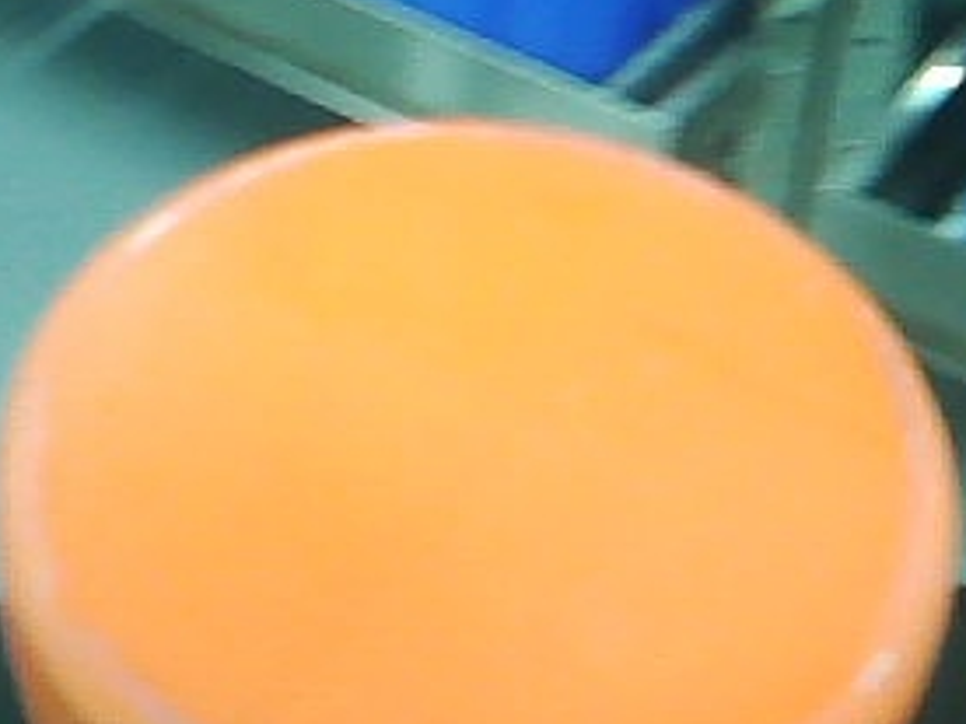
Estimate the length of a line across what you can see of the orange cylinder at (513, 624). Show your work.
Actual size ≈ 4.6 cm
Endpoints: (5, 624), (946, 624)
Size in pixels = 946 − 5 = 941 px
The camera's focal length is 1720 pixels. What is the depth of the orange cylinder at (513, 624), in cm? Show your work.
Distance = focal length × actual size / size in pixels = 1720 × 4.6 / 941 = 8.4 cm
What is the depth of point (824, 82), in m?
1.268
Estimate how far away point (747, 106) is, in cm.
130.6
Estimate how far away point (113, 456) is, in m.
0.091
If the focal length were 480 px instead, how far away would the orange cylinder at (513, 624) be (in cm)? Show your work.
Distance = focal length × actual size / size in pixels = 480 × 4.6 / 941 = 2.3 cm
